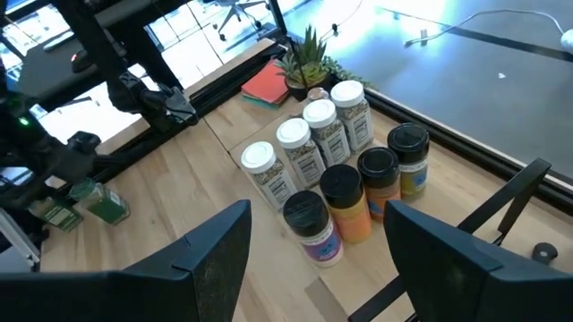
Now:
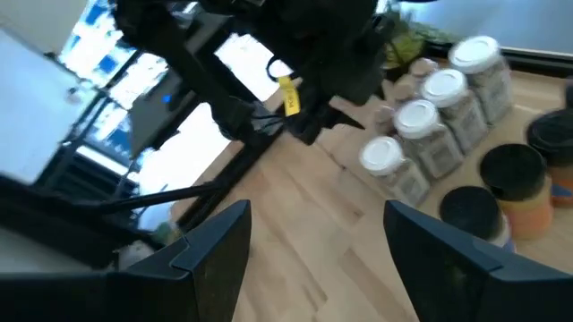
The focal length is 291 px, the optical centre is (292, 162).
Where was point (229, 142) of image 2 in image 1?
[137, 119]
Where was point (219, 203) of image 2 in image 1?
[111, 179]
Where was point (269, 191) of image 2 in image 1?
[165, 176]
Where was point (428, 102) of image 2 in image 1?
[305, 121]
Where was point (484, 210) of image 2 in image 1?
[313, 210]
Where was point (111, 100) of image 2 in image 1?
[2, 40]
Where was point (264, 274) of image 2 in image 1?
[139, 254]
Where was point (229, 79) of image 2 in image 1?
[153, 57]
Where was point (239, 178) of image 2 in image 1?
[138, 158]
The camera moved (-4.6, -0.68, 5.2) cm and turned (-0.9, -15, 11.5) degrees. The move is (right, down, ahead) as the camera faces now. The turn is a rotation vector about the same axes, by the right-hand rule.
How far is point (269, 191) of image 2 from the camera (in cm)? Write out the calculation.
In image 1: (165, 176)
Lens distortion: small
With the camera's turn undone = (165, 176) rotated by (0.9, 15, -11.5) degrees = (252, 187)
Parallax in x = 252 − 269 = -17 px
Pixels from centre = 252 − 292 = -40 px
Depth = (focal length × move right − pixels from centre × move ahead) ÷ parallax = (291 × (-4.6) − (-40) × 5.2) ÷ (-17) = (-1338.6 − (-208)) ÷ (-17) = -1130.6 ÷ (-17) = 66.5 cm
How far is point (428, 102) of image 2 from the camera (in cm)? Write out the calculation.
In image 1: (305, 121)
Lens distortion: small
With the camera's turn undone = (305, 121) rotated by (0.9, 15, -11.5) degrees = (374, 105)
Parallax in x = 374 − 428 = -54 px
Pixels from centre = 374 − 292 = 82 px
Depth = (focal length × move right − pixels from centre × move ahead) ÷ parallax = (291 × (-4.6) − 82 × 5.2) ÷ (-54) = (-1338.6 − 426.4) ÷ (-54) = -1765 ÷ (-54) = 32.7 cm
